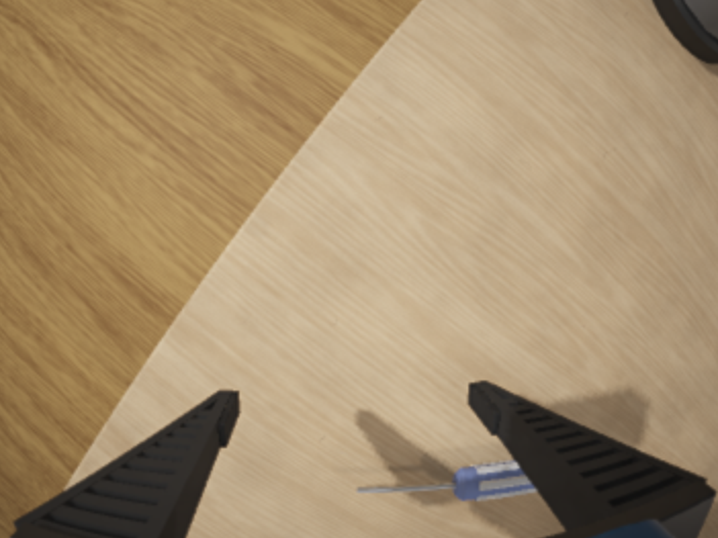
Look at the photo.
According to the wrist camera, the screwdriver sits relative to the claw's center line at 74 millimetres down.
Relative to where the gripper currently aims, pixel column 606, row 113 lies 136 millimetres to the right and 109 millimetres up.
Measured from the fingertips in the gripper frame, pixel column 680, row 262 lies 191 millimetres to the right, 30 millimetres up and 60 millimetres forward.
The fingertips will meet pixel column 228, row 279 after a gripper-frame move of 53 millimetres to the left, 26 millimetres up and 72 millimetres forward.
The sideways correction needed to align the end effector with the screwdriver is 63 millimetres to the right.
